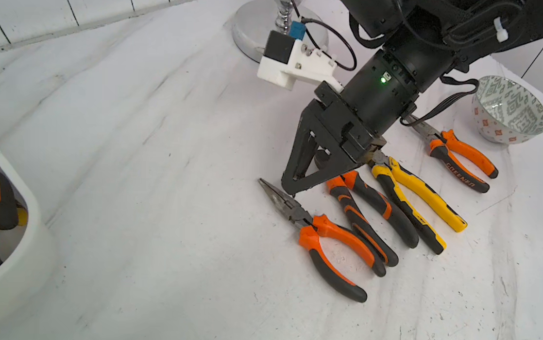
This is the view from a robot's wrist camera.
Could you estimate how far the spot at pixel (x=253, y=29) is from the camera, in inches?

20.0 in or so.

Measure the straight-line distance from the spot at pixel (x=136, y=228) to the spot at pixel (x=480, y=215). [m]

Looks like 0.385 m.

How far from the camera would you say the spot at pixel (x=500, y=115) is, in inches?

Somewhere near 18.3 in.

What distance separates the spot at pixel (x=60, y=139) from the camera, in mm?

Looks like 397 mm.

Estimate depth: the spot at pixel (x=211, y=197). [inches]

Estimated at 14.4 in.

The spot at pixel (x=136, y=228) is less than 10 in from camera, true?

No

